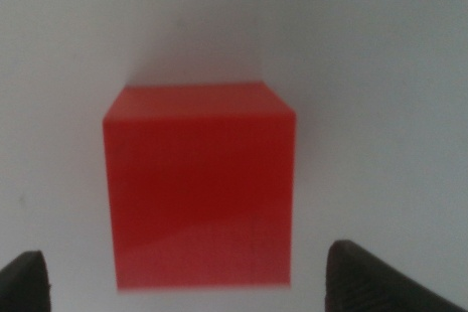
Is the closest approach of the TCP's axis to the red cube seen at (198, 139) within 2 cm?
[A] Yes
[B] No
B
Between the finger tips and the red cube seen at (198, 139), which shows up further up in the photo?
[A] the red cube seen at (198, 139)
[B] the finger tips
A
